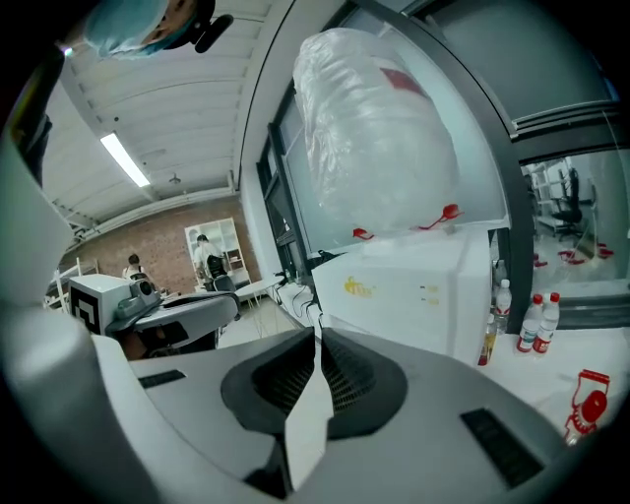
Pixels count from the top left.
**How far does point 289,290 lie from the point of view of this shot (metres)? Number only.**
2.10

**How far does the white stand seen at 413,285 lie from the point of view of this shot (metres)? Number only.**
0.15

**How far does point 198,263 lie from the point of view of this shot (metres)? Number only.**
2.32

